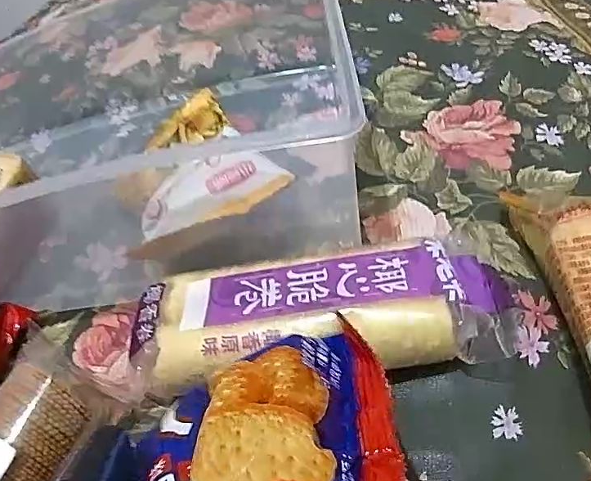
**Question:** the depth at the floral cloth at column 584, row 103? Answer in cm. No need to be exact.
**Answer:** Looking through the camera, the floral cloth at column 584, row 103 is about 22 centimeters away.

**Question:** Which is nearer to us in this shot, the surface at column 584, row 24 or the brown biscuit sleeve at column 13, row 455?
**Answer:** In this photo, of the surface at column 584, row 24 and the brown biscuit sleeve at column 13, row 455, the one closer to the camera is the brown biscuit sleeve at column 13, row 455.

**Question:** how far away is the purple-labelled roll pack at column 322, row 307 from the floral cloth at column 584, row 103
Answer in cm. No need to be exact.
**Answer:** The floral cloth at column 584, row 103 and the purple-labelled roll pack at column 322, row 307 are 18 centimeters apart.

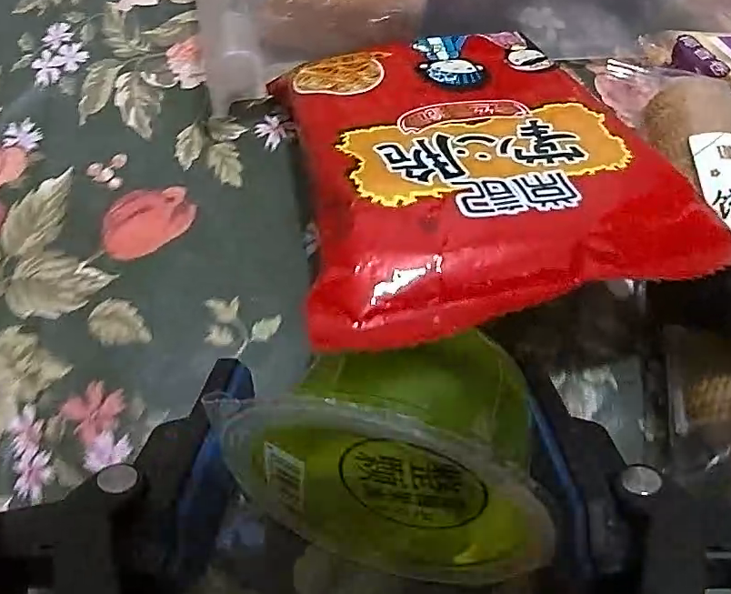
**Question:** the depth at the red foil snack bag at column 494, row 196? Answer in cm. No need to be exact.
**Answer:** Looking through the camera, the red foil snack bag at column 494, row 196 is about 10 centimeters away.

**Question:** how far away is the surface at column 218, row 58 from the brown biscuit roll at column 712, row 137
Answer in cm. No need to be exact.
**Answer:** The brown biscuit roll at column 712, row 137 and the surface at column 218, row 58 are 14 centimeters apart.

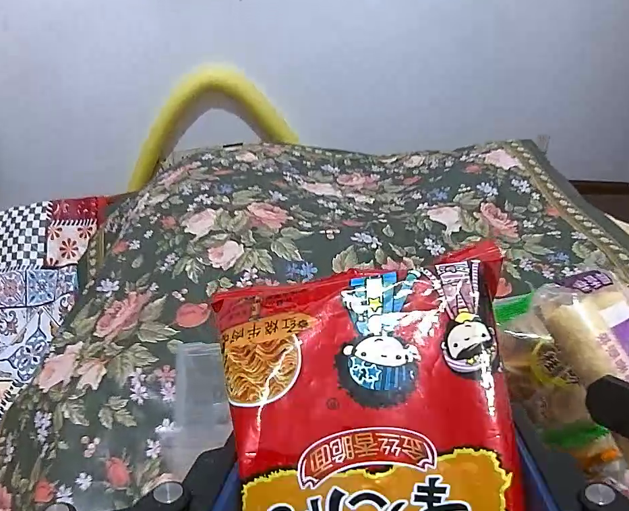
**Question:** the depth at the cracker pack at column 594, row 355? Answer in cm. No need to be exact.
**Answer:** Looking through the camera, the cracker pack at column 594, row 355 is about 12 centimeters away.

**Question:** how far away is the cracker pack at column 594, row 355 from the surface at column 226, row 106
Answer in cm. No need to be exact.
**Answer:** The surface at column 226, row 106 and the cracker pack at column 594, row 355 are 129 centimeters apart.

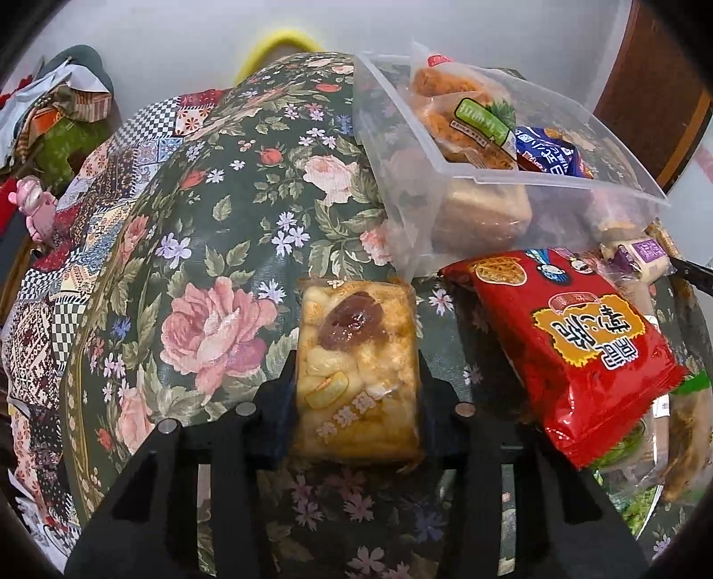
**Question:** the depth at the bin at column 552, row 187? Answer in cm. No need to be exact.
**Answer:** Looking through the camera, the bin at column 552, row 187 is about 8 centimeters away.

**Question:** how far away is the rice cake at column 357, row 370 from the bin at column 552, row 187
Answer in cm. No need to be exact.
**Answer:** The bin at column 552, row 187 and the rice cake at column 357, row 370 are 11 centimeters apart.

